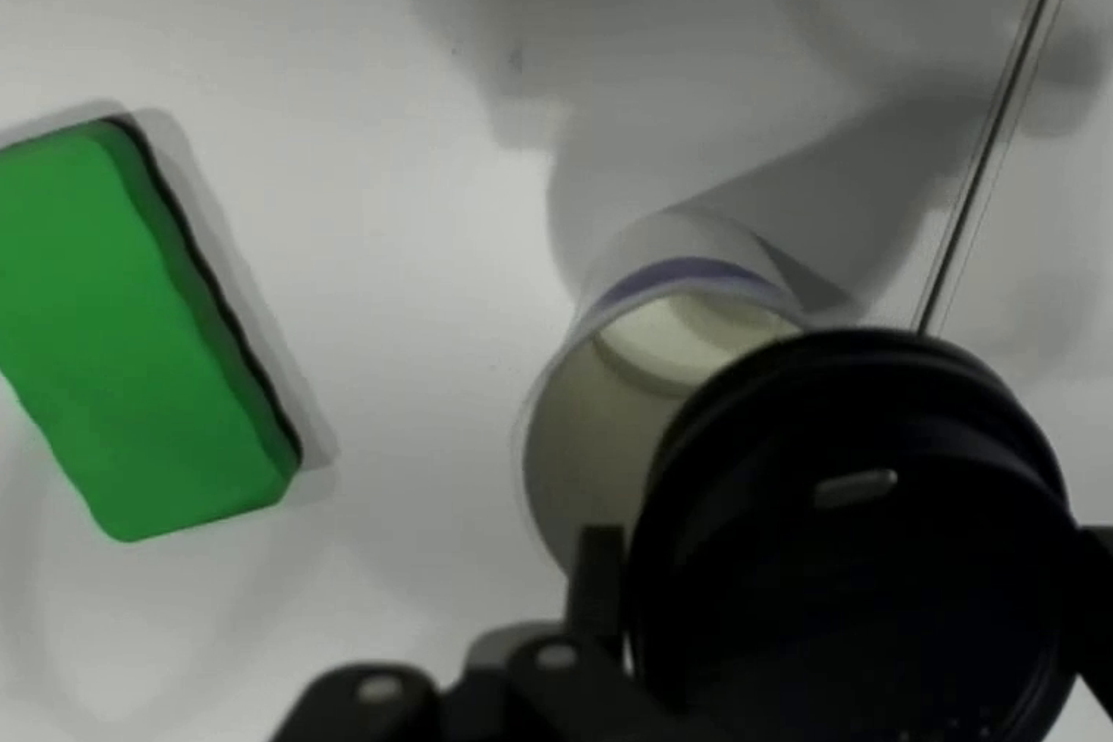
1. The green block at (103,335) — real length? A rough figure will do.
roughly 10 centimeters
